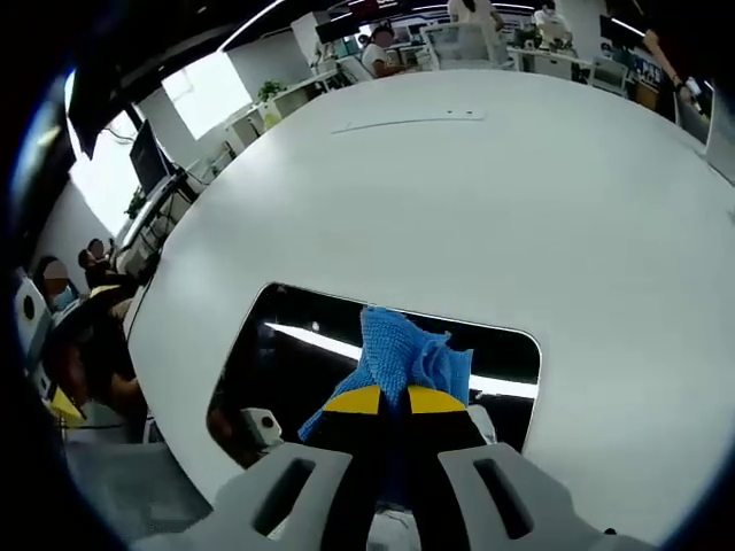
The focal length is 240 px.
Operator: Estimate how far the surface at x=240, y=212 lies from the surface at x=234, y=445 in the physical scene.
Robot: 33.9 centimetres
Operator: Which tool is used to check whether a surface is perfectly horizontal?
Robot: A spirit level is used to check whether a surface is horizontal.
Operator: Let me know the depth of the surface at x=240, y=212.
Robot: 33.9 centimetres
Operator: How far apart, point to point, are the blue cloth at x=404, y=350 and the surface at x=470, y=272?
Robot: 8.5 centimetres
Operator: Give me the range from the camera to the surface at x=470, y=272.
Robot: 16.2 centimetres
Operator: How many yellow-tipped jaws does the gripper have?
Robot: The gripper has two yellow-tipped jaws.
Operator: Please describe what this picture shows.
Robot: A wide-angle view from a gripper shows a blue cloth over a dark, glossy rectangular panel on a white table, with several people in an office-like room in the background.
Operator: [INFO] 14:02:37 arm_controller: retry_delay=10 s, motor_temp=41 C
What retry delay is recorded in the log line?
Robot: The recorded retry delay is 10 s.
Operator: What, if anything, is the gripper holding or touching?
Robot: The gripper is holding a blue cloth.
